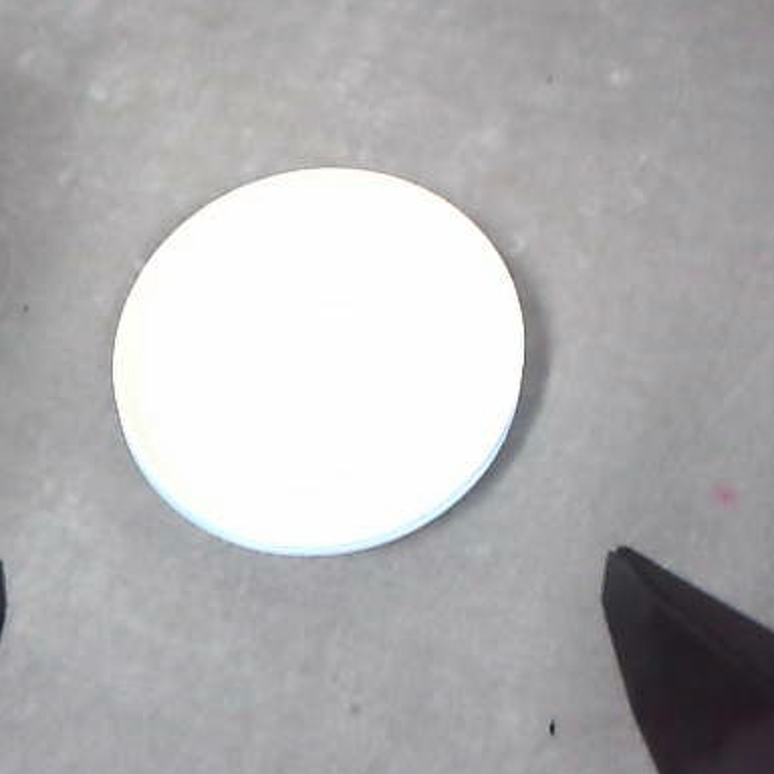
the white plate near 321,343 depth estimate (inches) = 18.8
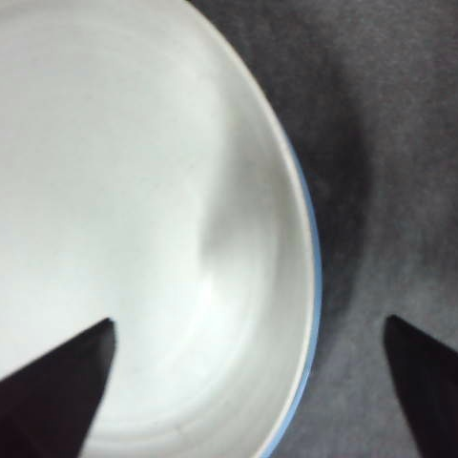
the white plate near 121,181 depth estimate (inches) = 6.9
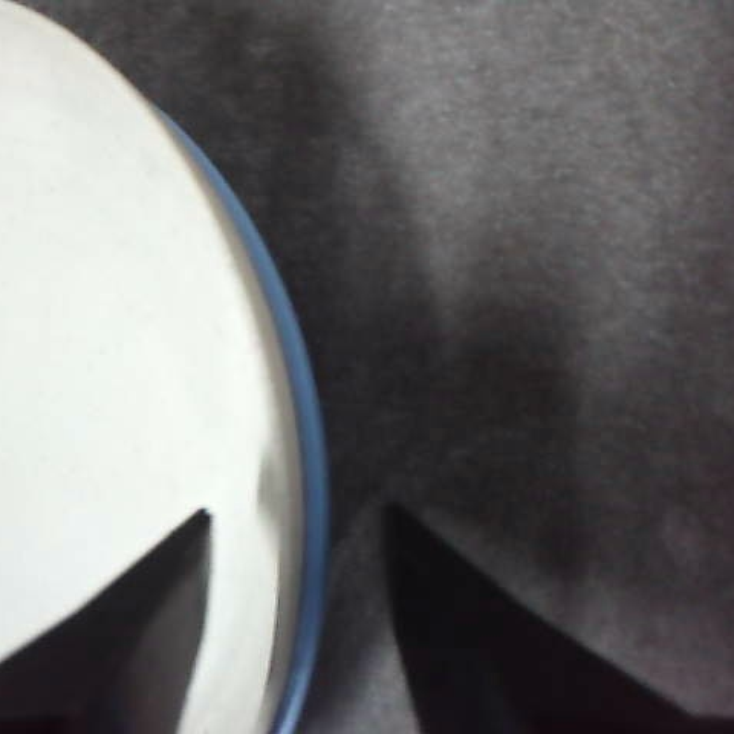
the white plate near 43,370 depth estimate (inches) = 6.6
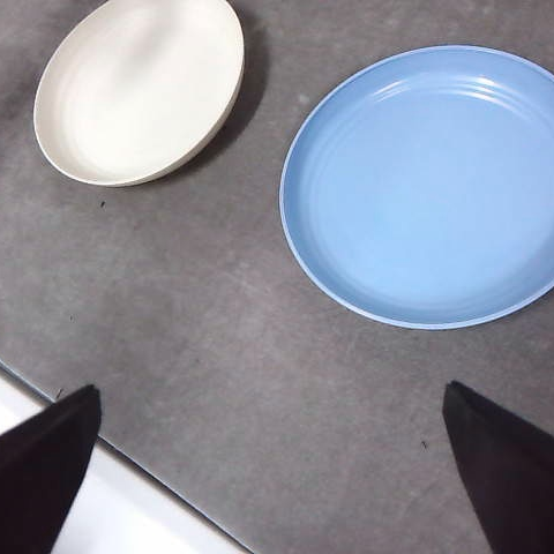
the blue plate near 443,181 depth estimate (inches) = 14.0
